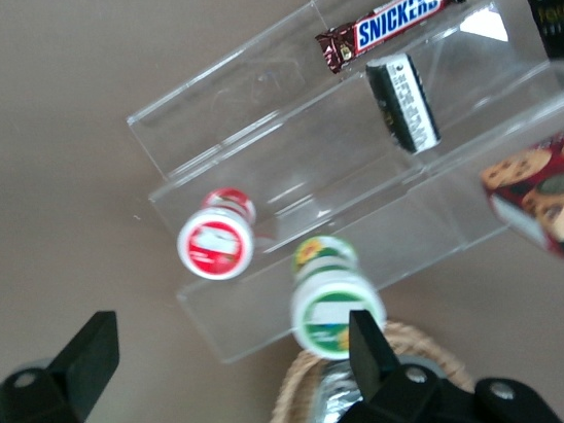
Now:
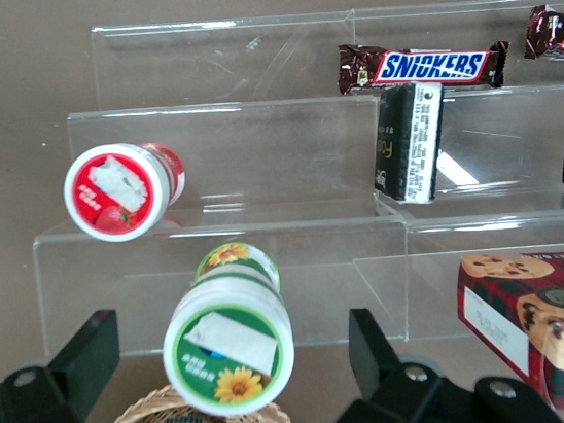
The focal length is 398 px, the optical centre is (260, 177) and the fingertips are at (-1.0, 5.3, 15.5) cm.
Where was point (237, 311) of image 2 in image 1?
[331, 295]
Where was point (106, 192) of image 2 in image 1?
[211, 249]
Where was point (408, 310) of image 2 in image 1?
[457, 226]
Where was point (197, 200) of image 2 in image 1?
[268, 207]
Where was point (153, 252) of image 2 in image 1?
[259, 267]
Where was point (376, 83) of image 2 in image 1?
[359, 53]
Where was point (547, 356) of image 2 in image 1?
[552, 233]
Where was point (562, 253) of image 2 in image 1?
[561, 133]
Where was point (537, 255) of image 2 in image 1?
[540, 145]
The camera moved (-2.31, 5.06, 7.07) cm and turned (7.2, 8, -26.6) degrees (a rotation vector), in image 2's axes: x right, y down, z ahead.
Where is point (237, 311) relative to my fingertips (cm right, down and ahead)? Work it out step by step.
Same point in image 1: (331, 295)
Lens distortion: small
Without the rotation = (331, 295) rotated by (-7.2, -8, 26.6) degrees = (204, 357)
Parallax in y = 357 - 311 = 46 px
Pixels from centre = 357 - 177 = 180 px
Depth = (focal length * move down - pixels from centre * move ahead) / parallax = (398 * 5.06 - 180 * 7.07) / 46 = (2013.88 - 1272.6) / 46 = 741.28 / 46 = 16.1 cm
Right of the camera = (x - centre x) * depth / focal length = (237 - 260) * 16.1 / 398 = -0.9 cm
Down from the camera = (y - centre y) * depth / focal length = (311 - 177) * 16.1 / 398 = 5.4 cm
From the fingertips = (right, down, depth) - fingertips = (-0.9, 5.4, 16.1) - (-1.0, 5.3, 15.5) = (0.1, 0.1, 0.6) cm
Between the fingers? maybe
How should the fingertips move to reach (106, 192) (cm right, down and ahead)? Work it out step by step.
Same point in image 1: (211, 249)
Lens distortion: small
Without the rotation = (211, 249) rotated by (-7.2, -8, 26.6) degrees = (112, 259)
Parallax in y = 259 - 192 = 67 px
Pixels from centre = 259 - 177 = 82 px
Depth = (focal length * move down - pixels from centre * move ahead) / parallax = (398 * 5.06 - 82 * 7.07) / 67 = (2013.88 - 579.74) / 67 = 1434.14 / 67 = 21.4 cm
Right of the camera = (x - centre x) * depth / focal length = (106 - 260) * 21.4 / 398 = -8.3 cm
Down from the camera = (y - centre y) * depth / focal length = (192 - 177) * 21.4 / 398 = 0.8 cm
From the fingertips = (right, down, depth) - fingertips = (-8.3, 0.8, 21.4) - (-1.0, 5.3, 15.5) = (-7.3, -4.5, 5.9) cm
Between the fingers? no
